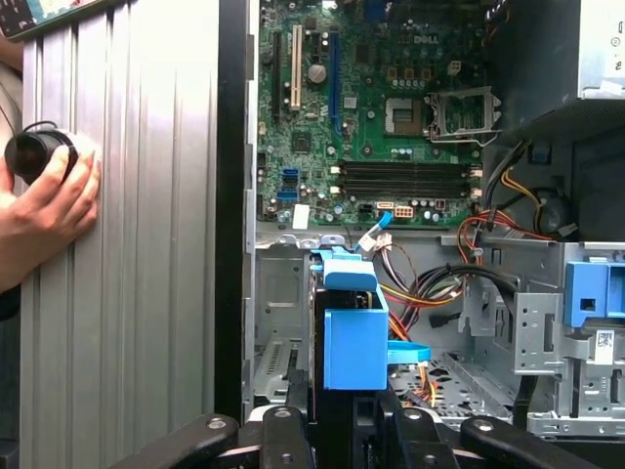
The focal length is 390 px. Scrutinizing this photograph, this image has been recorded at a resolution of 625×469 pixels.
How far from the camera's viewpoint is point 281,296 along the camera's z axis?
0.439 metres

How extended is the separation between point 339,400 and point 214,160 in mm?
360

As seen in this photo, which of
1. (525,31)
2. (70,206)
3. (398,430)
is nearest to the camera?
(398,430)

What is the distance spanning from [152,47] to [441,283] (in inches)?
16.29

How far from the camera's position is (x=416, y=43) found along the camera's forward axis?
41.4 cm

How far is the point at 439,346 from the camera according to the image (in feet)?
1.447

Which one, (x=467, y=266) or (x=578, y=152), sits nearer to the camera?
(x=467, y=266)

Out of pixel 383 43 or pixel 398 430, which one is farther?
pixel 383 43

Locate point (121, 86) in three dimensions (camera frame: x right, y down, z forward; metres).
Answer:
(-0.217, -0.174, 0.434)

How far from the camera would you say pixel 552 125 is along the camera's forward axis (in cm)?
34.5

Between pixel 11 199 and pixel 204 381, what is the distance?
0.275 m

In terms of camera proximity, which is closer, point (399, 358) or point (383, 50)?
point (399, 358)

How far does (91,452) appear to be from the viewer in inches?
17.57

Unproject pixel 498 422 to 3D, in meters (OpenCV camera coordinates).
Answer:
(0.051, 0.050, 0.105)

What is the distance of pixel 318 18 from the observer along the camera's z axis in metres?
0.414

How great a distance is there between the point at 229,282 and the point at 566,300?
240mm

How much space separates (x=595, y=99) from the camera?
0.279 metres

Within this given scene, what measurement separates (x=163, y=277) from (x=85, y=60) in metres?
0.263

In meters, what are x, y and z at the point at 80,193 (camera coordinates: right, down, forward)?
(-0.247, -0.049, 0.407)

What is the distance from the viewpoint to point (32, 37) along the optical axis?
431 mm

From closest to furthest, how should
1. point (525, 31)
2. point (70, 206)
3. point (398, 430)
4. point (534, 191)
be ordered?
1. point (398, 430)
2. point (525, 31)
3. point (70, 206)
4. point (534, 191)

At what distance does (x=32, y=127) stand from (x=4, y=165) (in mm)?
70

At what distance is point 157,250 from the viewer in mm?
441
